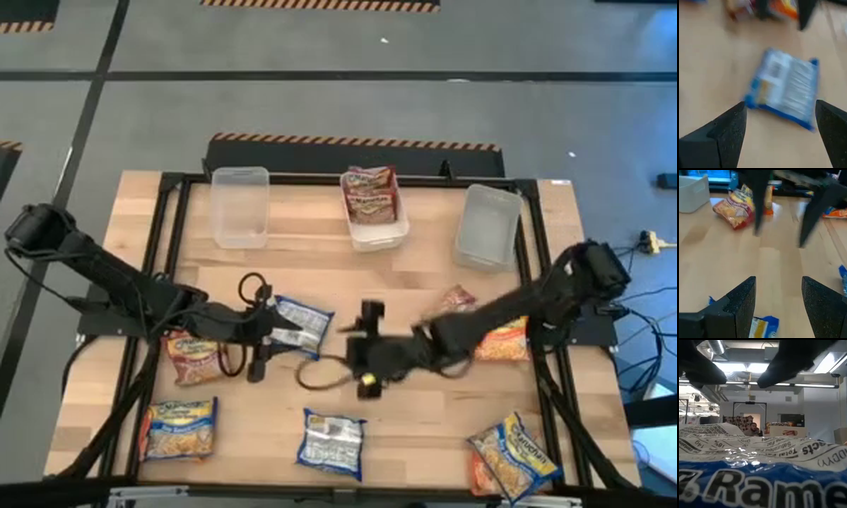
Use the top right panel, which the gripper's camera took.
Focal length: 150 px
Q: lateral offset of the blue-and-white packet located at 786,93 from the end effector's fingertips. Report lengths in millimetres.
Estimate: 20 mm right.
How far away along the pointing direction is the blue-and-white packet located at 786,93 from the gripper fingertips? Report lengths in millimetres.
About 119 mm, forward only.
